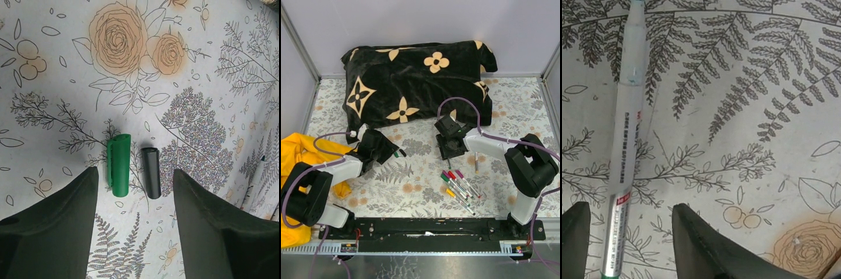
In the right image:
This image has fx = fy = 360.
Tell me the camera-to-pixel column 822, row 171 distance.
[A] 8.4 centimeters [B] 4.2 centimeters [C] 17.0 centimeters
[C] 17.0 centimeters
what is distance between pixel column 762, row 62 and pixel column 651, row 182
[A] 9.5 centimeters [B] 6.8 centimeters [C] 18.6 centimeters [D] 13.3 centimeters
[B] 6.8 centimeters
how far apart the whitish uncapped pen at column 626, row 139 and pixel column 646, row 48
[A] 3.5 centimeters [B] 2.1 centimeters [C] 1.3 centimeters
[A] 3.5 centimeters
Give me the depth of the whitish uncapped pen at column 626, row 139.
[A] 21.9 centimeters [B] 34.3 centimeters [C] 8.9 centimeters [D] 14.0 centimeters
[D] 14.0 centimeters
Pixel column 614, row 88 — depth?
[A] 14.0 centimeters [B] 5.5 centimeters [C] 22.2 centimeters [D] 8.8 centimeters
[A] 14.0 centimeters
